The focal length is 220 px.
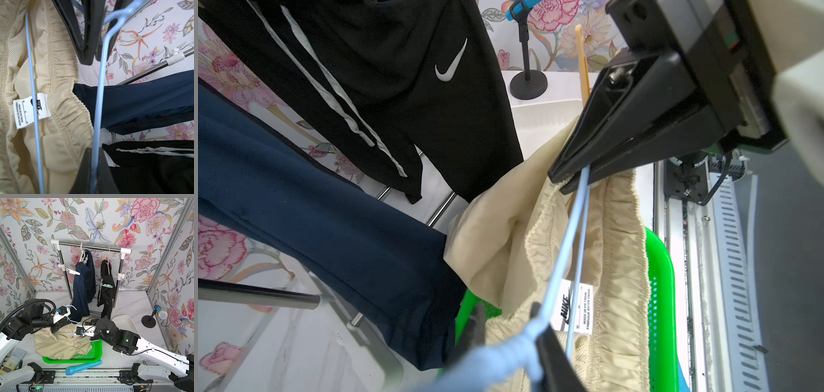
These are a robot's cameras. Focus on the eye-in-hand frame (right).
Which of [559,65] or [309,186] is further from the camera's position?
[559,65]

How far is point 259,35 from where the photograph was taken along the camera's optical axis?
0.254m

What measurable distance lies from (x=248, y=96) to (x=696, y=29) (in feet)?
2.175

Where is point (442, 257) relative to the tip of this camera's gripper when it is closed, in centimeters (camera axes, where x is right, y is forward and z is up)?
(-10.1, 24.2, -4.5)

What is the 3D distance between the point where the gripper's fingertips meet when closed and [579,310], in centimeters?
10.2

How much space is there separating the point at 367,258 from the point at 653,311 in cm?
34.6

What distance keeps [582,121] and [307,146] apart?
2.109ft

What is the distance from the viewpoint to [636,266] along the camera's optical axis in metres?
0.168

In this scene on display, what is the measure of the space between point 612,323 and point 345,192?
24.8cm

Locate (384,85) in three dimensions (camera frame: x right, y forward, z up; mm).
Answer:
(-161, 286, 128)

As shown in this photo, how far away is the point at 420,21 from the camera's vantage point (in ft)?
0.682

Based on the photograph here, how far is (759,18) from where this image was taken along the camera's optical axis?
83 mm

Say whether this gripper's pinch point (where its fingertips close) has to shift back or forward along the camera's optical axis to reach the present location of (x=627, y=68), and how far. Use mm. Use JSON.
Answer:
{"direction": "forward", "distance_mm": 19}

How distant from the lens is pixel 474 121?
1.049 ft

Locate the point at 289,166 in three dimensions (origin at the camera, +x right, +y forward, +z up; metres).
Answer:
(-0.157, 0.158, 0.016)

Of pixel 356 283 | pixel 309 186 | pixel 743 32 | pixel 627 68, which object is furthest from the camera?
pixel 356 283

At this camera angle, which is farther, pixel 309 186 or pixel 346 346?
pixel 346 346

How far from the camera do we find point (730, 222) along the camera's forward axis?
1.293 feet

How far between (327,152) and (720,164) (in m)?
0.898

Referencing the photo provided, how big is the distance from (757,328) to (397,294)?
504 mm

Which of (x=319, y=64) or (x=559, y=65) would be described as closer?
(x=319, y=64)

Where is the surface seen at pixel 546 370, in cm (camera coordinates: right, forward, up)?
(1.1, 6.2, -4.8)

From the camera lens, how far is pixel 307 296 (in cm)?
37.4

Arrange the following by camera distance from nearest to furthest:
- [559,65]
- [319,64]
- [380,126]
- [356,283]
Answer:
[356,283] → [319,64] → [380,126] → [559,65]

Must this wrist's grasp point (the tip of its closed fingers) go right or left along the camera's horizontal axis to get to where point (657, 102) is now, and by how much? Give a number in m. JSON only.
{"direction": "right", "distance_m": 0.066}

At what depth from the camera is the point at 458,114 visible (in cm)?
31.6

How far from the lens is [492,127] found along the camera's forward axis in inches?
12.42
